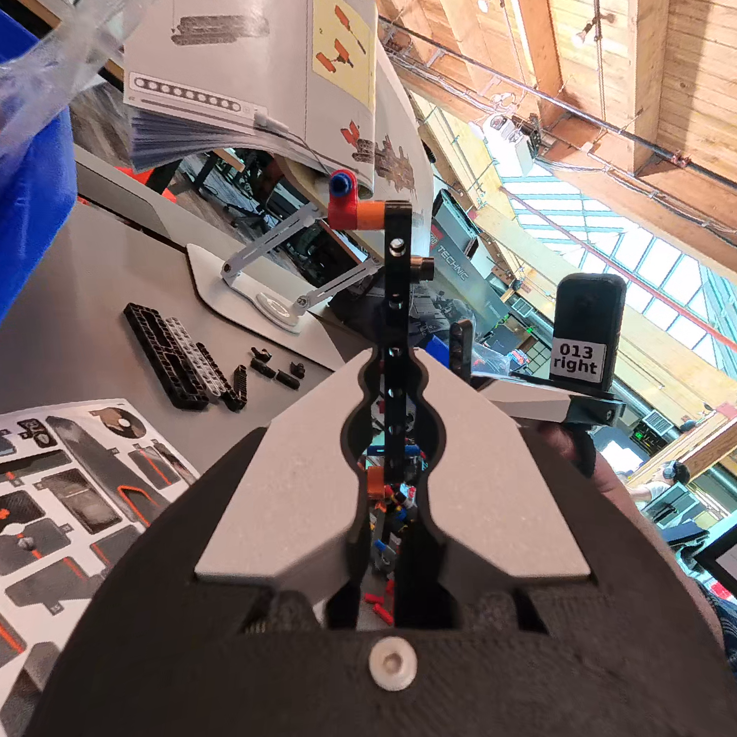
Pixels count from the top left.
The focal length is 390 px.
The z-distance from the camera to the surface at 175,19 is 322 mm.
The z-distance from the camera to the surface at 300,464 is 84 mm.
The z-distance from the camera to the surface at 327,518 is 71 mm.
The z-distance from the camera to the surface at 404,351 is 132 mm.
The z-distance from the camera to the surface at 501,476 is 78 mm.
